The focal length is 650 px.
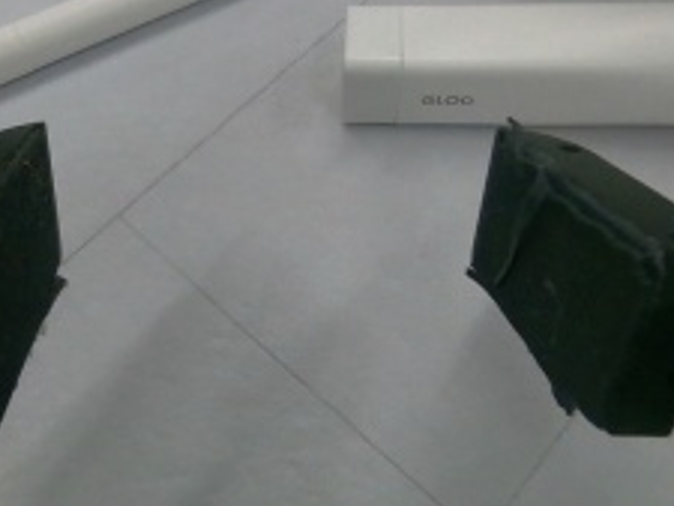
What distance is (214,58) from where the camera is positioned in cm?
15.8

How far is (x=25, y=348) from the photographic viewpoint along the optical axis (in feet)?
0.30

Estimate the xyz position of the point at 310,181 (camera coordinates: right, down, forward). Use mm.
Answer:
(-6, -16, 143)

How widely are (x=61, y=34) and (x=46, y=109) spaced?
0.02 meters

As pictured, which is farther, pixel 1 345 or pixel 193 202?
pixel 193 202

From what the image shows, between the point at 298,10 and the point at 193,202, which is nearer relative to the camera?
the point at 193,202

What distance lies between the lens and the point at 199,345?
125mm

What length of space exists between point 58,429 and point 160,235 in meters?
0.04

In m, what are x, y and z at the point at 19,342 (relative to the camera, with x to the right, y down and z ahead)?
(-0.046, 0.013, 0.088)

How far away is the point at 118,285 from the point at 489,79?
0.09 m

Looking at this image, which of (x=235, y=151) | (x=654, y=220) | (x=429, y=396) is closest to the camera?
(x=654, y=220)

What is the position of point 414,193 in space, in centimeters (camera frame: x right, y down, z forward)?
(1.6, -1.3, 14.3)

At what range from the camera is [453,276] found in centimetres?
13.4

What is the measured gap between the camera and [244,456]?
11.6 cm

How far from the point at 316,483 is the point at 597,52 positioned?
97 millimetres

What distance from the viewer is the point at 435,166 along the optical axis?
14.6 cm

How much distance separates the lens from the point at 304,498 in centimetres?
11.4

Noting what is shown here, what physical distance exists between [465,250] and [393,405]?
0.117 feet

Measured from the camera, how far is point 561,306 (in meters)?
0.09

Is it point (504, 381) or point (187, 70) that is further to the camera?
point (187, 70)

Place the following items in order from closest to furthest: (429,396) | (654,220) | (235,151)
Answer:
1. (654,220)
2. (429,396)
3. (235,151)

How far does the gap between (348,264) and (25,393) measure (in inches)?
2.71

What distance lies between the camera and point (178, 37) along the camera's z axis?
0.16 metres
